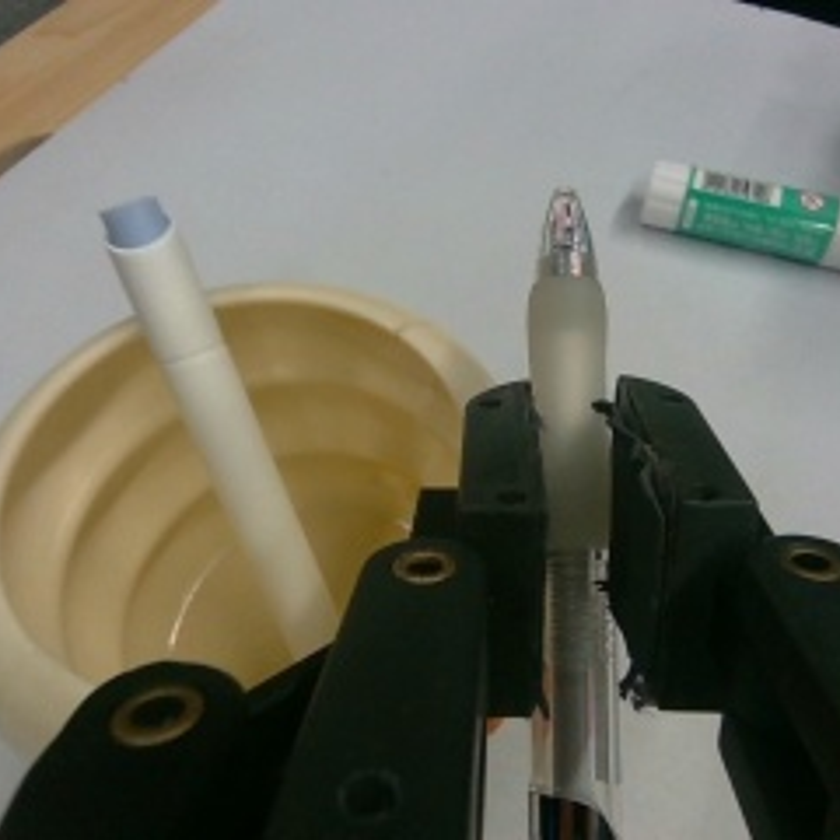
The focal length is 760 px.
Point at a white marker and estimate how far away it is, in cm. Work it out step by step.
Location: (218, 435)
Edge pixels: (194, 437), (255, 409)
Span in pixels = √((255 − 194)² + (437 − 409)²) = 67 px
Actual span ≈ 1.2 cm
Distance from the camera = focal length × actual span ÷ span in pixels = 760 × 1.2 ÷ 67 = 13.6 cm
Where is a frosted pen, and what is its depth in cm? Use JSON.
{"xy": [568, 376], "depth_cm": 9.7}
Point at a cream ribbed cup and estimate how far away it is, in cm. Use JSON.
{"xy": [89, 509], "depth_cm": 15.9}
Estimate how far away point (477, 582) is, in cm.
7.0
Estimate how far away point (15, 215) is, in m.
0.296
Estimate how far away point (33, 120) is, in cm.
35.8
